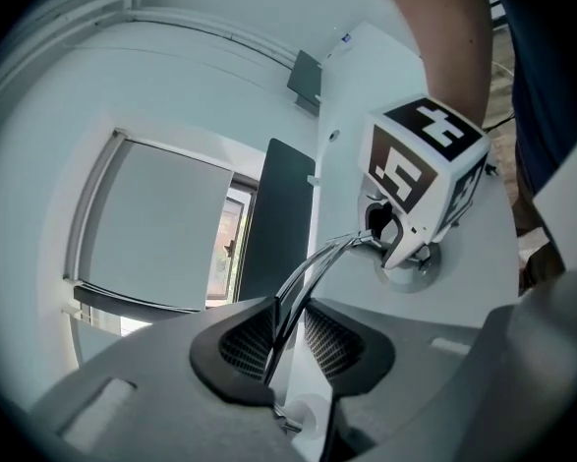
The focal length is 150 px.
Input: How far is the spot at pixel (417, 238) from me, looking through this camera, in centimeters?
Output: 11.8 cm
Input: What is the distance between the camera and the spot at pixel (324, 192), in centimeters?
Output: 57.5 cm
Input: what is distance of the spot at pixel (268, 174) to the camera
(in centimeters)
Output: 50.6 cm
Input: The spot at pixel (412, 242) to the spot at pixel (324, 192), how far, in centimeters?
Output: 48.1 cm
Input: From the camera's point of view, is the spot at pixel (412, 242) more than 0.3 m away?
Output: no
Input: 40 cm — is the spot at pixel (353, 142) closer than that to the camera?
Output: no
